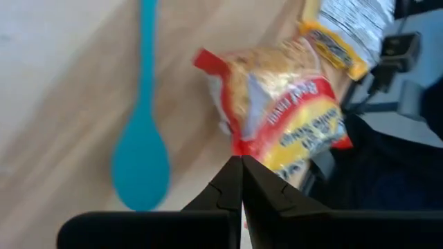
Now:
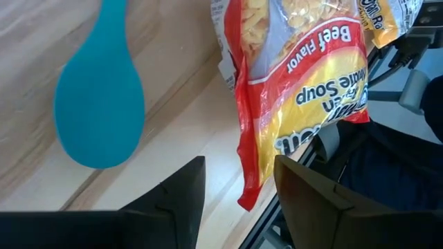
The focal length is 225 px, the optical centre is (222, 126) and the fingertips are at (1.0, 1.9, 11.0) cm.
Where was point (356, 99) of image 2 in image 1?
[331, 133]
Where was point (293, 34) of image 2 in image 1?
[269, 98]
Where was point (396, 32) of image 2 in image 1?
[365, 66]
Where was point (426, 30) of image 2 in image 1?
[392, 59]
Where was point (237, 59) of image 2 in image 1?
[232, 125]
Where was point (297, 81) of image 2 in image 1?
[279, 130]
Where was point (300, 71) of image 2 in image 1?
[280, 122]
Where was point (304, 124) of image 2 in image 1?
[290, 160]
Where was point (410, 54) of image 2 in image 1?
[384, 81]
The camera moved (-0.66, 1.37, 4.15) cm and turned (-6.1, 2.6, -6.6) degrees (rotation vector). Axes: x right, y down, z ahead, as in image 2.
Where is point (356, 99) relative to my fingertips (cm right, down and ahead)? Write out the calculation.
Match in image 1: (331, 133)
Lens distortion: small
Without the rotation = (331, 133) rotated by (6.1, -2.6, 6.6) degrees = (318, 121)
Parallax in x = 318 - 356 = -38 px
Pixels from centre = 318 - 222 = 96 px
Depth = (focal length × move right - pixels from centre × move ahead) / parallax = (225 × (-0.66) - 96 × 4.15) / (-38) = (-148.5 - 398.4) / (-38) = -546.9 / (-38) = 14.4 cm
Right of the camera = (x - centre x) × depth / focal length = (356 - 222) × 14.4 / 225 = 8.6 cm
Down from the camera = (y - centre y) × depth / focal length = (99 - 126) × 14.4 / 225 = -1.7 cm
Offset = (right, down, depth) - fingertips = (8.6, -1.7, 14.4) - (1.0, 1.9, 11.0) = (7.6, -3.6, 3.4) cm
Would closing now pinch that exact spot? no
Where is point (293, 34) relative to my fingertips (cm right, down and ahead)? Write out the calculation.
Match in image 1: (269, 98)
Lens distortion: small
Without the rotation = (269, 98) rotated by (6.1, -2.6, 6.6) degrees = (263, 79)
Parallax in y = 79 - 34 = 45 px
Pixels from centre = 79 - 126 = -47 px
Depth = (focal length × move down - pixels from centre × move ahead) / parallax = (225 × 1.37 - (-47) × 4.15) / 45 = (308.25 - (-195.05)) / 45 = 503.3 / 45 = 11.2 cm
Right of the camera = (x - centre x) × depth / focal length = (293 - 222) × 11.2 / 225 = 3.5 cm
Down from the camera = (y - centre y) × depth / focal length = (34 - 126) × 11.2 / 225 = -4.6 cm
Offset = (right, down, depth) - fingertips = (3.5, -4.6, 11.2) - (1.0, 1.9, 11.0) = (2.5, -6.5, 0.2) cm
Would closing now pinch that exact spot? no
